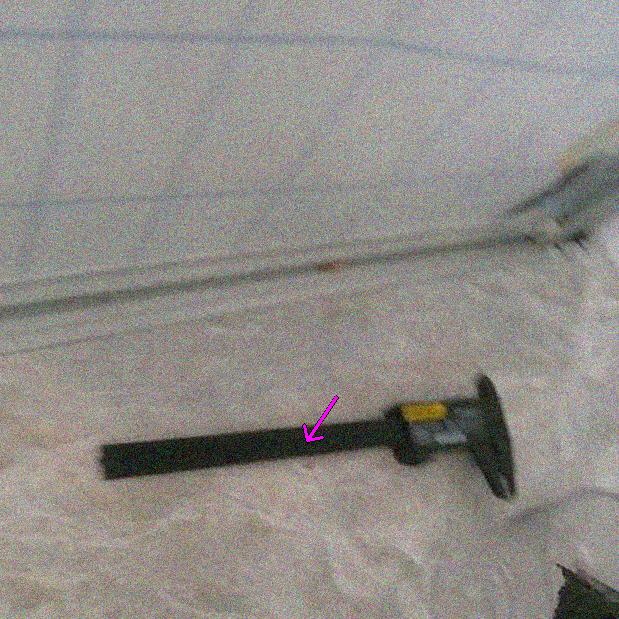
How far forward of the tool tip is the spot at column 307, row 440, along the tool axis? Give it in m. 0.209
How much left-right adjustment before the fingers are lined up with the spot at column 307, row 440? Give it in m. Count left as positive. -0.032
